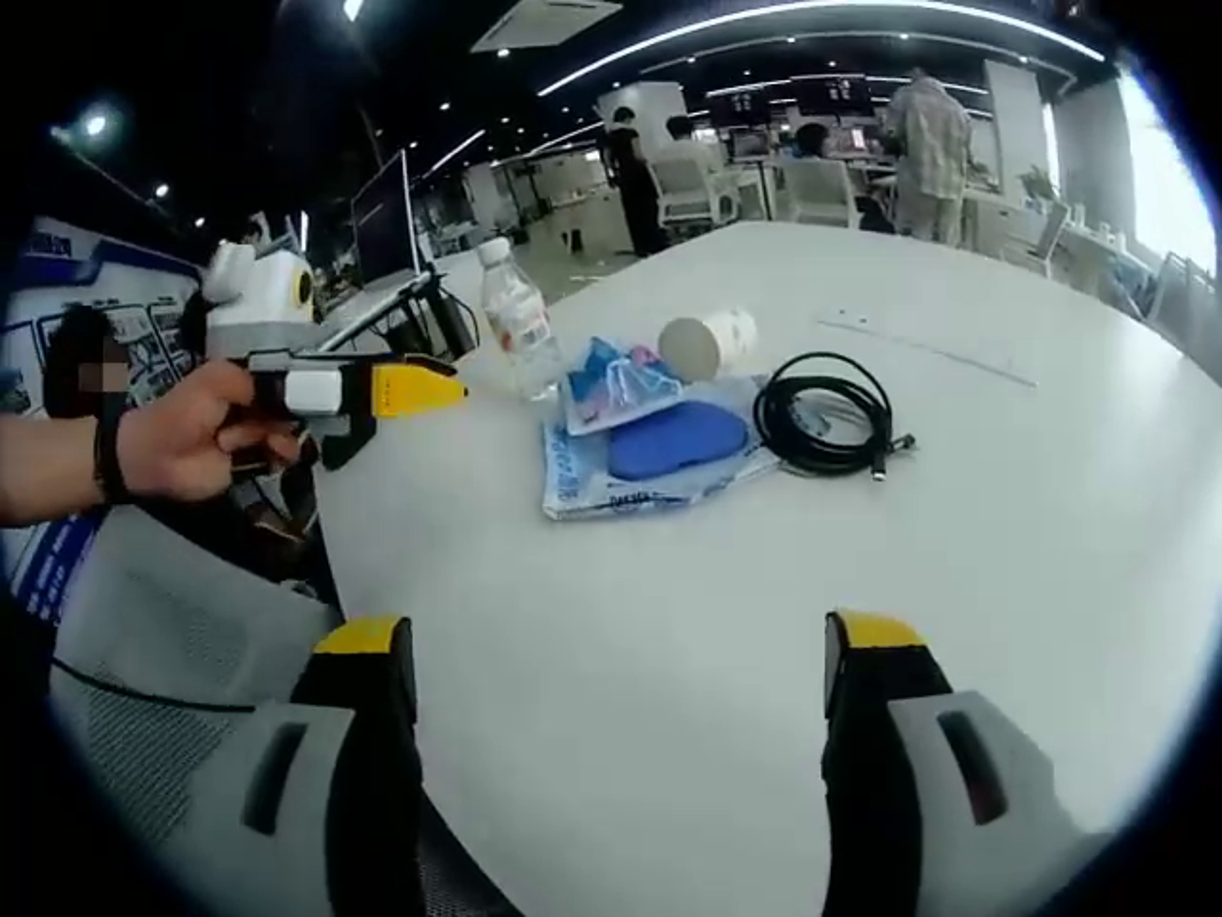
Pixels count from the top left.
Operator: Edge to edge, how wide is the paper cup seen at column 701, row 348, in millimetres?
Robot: 52 millimetres.
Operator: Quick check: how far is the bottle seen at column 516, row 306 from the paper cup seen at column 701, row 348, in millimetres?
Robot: 177 millimetres.
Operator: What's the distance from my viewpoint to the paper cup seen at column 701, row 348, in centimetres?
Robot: 34.1 centimetres.
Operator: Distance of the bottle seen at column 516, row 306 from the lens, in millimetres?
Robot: 358 millimetres.
